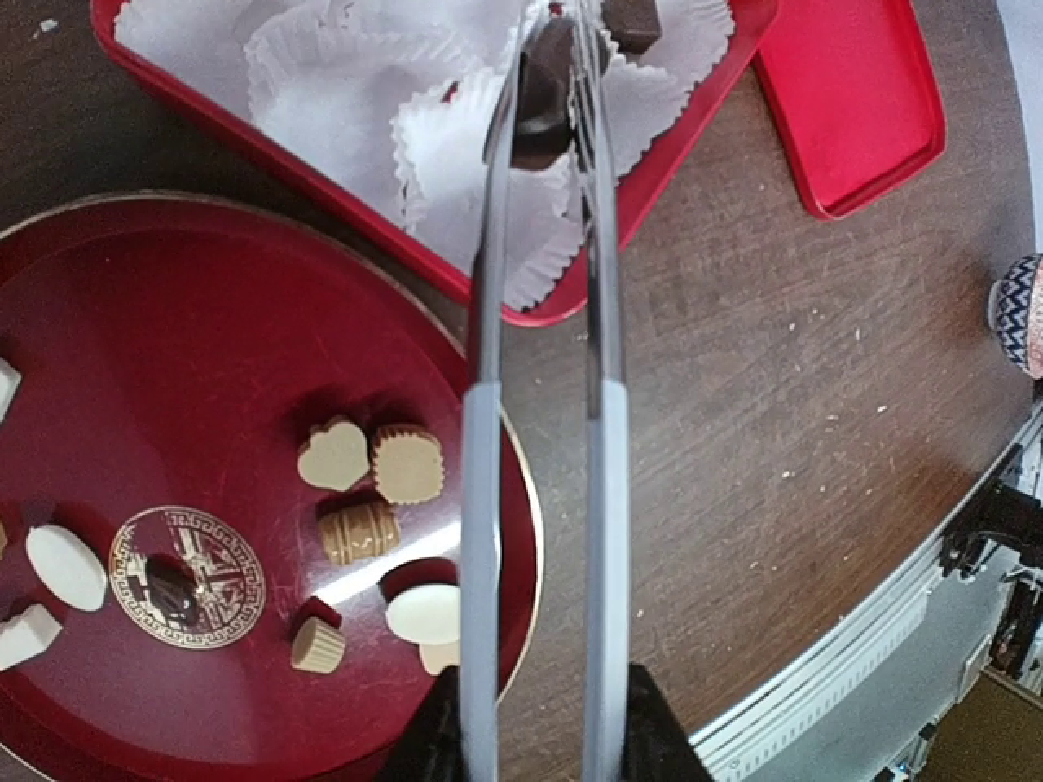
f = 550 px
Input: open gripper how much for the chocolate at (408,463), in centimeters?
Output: 2.6 cm
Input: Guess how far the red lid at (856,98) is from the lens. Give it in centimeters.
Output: 26.3 cm
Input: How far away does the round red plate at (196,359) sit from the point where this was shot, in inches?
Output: 6.8 in
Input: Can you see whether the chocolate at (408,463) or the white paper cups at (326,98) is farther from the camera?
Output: the chocolate
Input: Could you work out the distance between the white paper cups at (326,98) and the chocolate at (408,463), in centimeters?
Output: 13.0 cm
